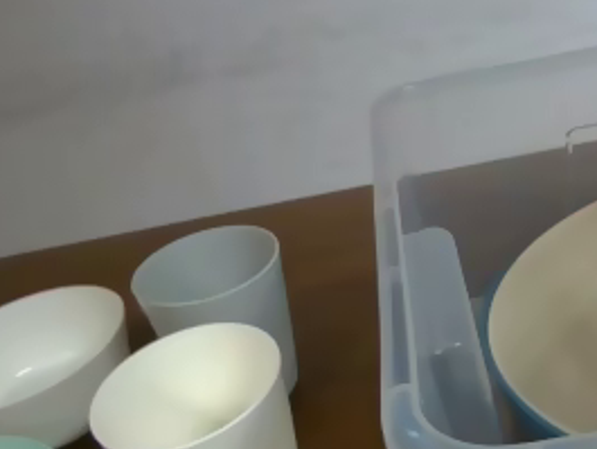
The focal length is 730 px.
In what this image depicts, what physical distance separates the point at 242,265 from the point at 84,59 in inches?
12.30

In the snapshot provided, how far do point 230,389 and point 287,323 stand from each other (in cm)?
6.6

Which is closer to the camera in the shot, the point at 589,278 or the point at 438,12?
the point at 589,278

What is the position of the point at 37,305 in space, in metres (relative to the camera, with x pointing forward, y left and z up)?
(0.475, 0.163, -0.052)

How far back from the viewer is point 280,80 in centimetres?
61.5

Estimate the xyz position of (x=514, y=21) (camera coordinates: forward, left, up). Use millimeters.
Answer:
(574, -171, 159)

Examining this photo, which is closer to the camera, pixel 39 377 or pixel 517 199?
pixel 517 199

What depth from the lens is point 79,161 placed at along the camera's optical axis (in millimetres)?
666

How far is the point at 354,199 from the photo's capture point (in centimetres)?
62.6

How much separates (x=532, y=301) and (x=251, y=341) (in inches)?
5.10

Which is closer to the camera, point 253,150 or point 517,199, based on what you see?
point 517,199

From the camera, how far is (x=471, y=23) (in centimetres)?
57.9

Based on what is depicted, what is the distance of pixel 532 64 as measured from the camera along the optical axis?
361mm

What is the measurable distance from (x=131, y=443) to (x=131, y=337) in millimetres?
202

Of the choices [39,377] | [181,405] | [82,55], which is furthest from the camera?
[82,55]

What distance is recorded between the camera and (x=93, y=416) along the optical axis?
11.25 inches

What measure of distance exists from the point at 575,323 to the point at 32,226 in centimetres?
52.5

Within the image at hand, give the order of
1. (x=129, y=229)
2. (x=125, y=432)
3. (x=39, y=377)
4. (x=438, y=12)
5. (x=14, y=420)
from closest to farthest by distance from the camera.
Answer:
1. (x=125, y=432)
2. (x=14, y=420)
3. (x=39, y=377)
4. (x=438, y=12)
5. (x=129, y=229)

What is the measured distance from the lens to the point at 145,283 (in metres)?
0.381

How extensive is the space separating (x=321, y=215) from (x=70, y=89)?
23.3 cm

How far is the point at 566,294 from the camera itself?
1.121 ft

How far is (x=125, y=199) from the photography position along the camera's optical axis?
67.8cm

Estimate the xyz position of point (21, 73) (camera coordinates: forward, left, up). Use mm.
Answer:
(638, 226, 123)
